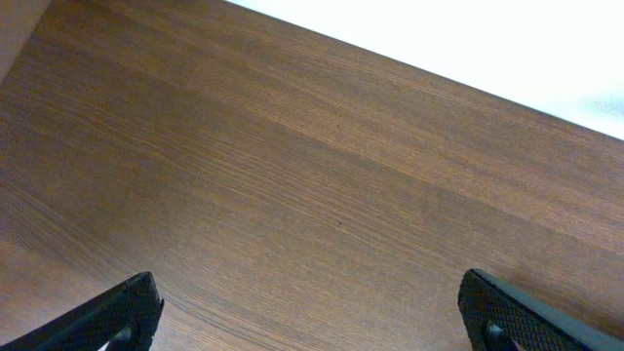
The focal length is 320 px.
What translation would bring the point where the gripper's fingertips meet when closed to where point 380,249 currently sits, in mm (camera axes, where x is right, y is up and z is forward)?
(85, -58, 303)

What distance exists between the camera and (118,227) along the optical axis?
0.410 metres

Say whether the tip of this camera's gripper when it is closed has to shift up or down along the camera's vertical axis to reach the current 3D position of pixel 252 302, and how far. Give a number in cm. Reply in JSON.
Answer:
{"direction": "down", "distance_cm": 12.2}

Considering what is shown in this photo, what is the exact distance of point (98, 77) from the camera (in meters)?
0.449

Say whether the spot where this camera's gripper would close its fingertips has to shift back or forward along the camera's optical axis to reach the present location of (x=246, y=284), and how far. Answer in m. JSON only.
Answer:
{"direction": "forward", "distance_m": 0.299}

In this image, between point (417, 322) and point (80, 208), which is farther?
point (80, 208)

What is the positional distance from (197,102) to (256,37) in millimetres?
127

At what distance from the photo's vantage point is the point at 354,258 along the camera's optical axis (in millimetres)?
397

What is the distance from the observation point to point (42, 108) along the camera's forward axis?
0.442 m

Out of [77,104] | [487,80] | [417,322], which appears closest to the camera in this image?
[417,322]

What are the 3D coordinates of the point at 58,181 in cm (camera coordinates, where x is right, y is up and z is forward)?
(-34.4, -0.7, 42.3)

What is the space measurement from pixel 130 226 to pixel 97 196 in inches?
2.45

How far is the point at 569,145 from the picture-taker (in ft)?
1.368

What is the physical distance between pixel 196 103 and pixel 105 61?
0.503 ft

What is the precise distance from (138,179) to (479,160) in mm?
453

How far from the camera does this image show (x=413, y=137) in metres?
0.423

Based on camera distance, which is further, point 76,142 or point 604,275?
point 76,142

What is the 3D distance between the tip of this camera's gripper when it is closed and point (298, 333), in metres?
0.328

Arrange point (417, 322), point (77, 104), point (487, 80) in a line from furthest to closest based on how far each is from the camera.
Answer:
point (77, 104) > point (487, 80) > point (417, 322)

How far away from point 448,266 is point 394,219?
8.8 cm

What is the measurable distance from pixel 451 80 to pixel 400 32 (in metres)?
0.107

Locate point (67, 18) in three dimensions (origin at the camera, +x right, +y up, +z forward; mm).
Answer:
(-367, 237, 468)

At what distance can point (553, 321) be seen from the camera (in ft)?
0.206

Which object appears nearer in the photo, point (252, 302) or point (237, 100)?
point (252, 302)

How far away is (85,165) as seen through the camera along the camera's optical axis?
42.6cm

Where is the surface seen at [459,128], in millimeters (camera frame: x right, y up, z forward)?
(197, 65, 424)

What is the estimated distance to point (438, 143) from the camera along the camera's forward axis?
421 millimetres
